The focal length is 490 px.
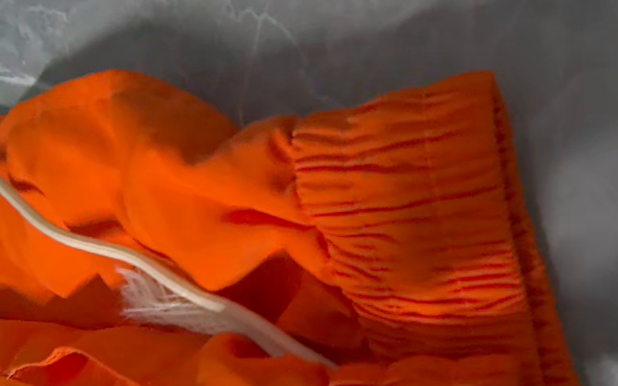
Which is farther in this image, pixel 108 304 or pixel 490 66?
pixel 108 304

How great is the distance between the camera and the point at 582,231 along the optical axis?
0.102 meters

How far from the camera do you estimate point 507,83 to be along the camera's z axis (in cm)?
10.7

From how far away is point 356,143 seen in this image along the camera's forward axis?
10.6 centimetres

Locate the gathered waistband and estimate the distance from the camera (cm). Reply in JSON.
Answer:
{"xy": [427, 257], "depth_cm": 10.2}

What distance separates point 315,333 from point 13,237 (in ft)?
0.599

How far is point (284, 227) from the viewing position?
12.6 cm

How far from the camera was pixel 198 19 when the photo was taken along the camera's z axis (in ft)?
0.544

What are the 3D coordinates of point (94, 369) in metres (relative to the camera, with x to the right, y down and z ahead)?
(-0.081, 0.065, 0.195)

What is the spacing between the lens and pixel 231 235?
137 mm

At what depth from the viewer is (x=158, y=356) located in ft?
0.519

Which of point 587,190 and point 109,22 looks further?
point 109,22

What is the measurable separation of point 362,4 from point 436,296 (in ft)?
0.232

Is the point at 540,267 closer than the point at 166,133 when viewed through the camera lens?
Yes

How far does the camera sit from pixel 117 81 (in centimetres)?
16.3

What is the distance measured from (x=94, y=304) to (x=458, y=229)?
176mm

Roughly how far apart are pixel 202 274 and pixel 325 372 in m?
0.053

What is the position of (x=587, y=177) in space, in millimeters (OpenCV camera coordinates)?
(61, -3, 99)
